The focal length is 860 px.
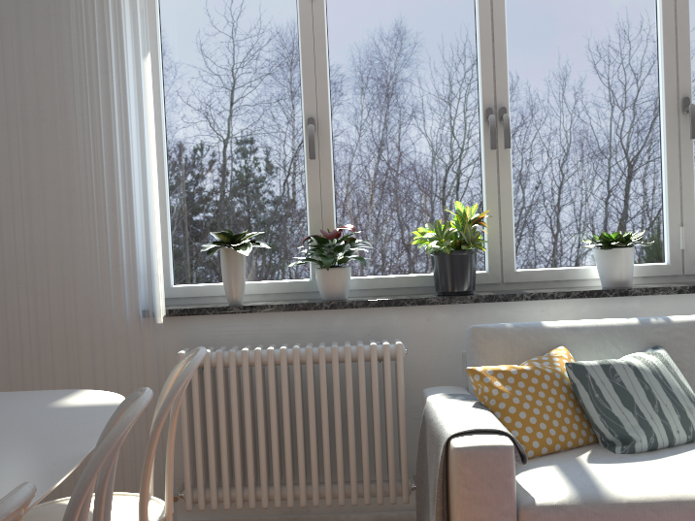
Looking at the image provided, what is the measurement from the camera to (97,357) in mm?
3406

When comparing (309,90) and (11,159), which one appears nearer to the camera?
(11,159)

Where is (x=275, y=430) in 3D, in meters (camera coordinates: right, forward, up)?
(-0.28, 3.28, -0.65)

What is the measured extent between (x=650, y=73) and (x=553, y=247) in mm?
841

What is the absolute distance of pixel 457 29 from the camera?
12.2 feet

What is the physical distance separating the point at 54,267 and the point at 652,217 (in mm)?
2512

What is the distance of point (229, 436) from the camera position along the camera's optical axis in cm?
337

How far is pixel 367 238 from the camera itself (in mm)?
3746

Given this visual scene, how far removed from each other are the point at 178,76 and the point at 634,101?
196 centimetres

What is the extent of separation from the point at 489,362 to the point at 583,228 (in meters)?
0.94

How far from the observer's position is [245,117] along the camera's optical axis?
373cm

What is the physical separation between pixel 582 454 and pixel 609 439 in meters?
0.12

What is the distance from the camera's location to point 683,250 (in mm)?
3722

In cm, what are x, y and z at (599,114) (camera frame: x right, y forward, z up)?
(107, 374, 62)

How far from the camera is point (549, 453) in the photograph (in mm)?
2779

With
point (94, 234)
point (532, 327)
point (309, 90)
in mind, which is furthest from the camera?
point (309, 90)

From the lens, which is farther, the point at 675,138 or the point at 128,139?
the point at 675,138

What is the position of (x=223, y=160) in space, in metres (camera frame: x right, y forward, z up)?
(-0.54, 3.73, 0.43)

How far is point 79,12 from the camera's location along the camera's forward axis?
3.38 meters

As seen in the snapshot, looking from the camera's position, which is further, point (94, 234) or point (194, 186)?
point (194, 186)

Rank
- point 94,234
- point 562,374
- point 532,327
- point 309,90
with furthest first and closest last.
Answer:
point 309,90
point 94,234
point 532,327
point 562,374

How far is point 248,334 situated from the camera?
11.5 ft

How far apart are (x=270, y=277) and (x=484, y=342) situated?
1044mm
